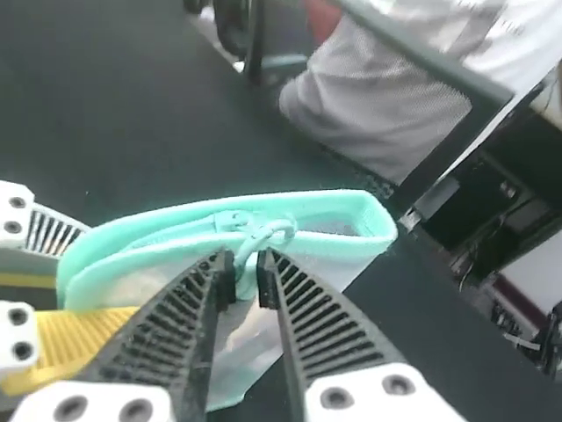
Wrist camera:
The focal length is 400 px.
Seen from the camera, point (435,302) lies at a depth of 0.476 m.
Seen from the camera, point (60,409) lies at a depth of 0.069 m.
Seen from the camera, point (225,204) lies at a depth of 0.149 m.
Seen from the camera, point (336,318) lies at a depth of 0.096 m.
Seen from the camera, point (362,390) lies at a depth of 0.075 m.
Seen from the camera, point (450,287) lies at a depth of 0.504 m.
